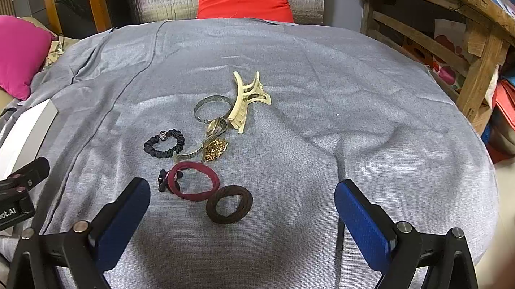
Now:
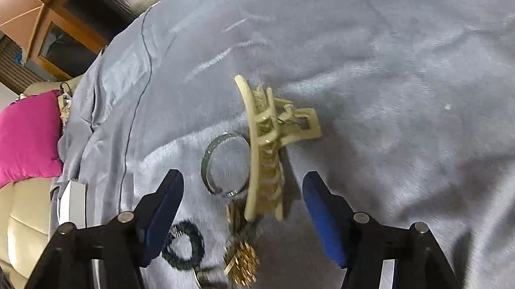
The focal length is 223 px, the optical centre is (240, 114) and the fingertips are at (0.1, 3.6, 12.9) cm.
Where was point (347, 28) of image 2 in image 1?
[297, 75]
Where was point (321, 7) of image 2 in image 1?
[287, 64]
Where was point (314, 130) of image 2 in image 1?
[267, 101]
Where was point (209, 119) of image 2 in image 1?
[203, 91]
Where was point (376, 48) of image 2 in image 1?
[308, 85]
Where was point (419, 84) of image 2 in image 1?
[325, 103]
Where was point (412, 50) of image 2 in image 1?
[327, 92]
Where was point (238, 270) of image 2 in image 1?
[208, 151]
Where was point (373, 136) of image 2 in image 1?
[295, 112]
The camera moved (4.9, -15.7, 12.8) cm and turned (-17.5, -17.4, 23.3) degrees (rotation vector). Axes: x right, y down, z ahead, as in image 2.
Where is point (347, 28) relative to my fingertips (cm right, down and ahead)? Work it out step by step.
Match in image 1: (297, 75)
Lens distortion: too large to triangulate
Estimated depth: about 19.2 cm
Right of the camera: about 10.7 cm
Down from the camera: about -8.6 cm
Offset = (right, down, depth) - fingertips = (10.7, -8.6, 19.2) - (0.1, 3.6, 12.9) = (10.6, -12.2, 6.3) cm
Between the fingers? no
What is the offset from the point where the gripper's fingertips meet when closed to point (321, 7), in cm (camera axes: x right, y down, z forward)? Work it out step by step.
Match in image 1: (287, 64)
Lens distortion: too large to triangulate
Estimated depth: about 22.9 cm
Right of the camera: about 9.5 cm
Down from the camera: about -12.7 cm
Offset = (right, down, depth) - fingertips = (9.5, -12.7, 22.9) - (0.1, 3.6, 12.9) = (9.4, -16.3, 10.0) cm
Between the fingers? no
